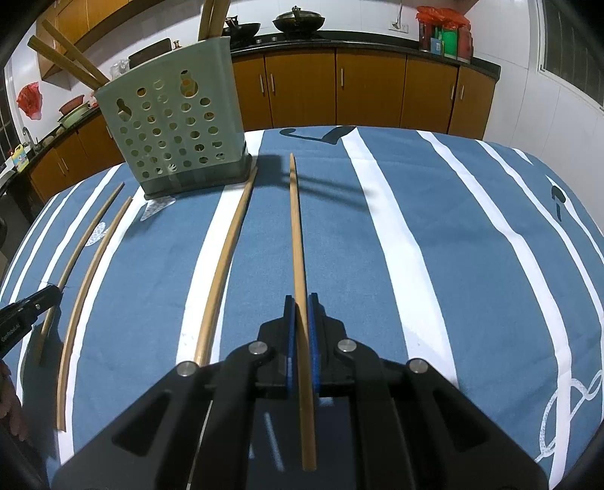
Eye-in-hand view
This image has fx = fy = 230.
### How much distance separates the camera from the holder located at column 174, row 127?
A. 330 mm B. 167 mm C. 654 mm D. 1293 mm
B

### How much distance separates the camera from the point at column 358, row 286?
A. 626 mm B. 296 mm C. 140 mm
C

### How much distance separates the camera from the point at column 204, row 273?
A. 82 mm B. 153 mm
B

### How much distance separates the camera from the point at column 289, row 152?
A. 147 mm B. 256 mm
B

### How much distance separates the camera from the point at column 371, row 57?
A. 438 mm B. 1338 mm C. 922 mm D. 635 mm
C

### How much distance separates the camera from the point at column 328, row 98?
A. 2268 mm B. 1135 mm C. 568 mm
B

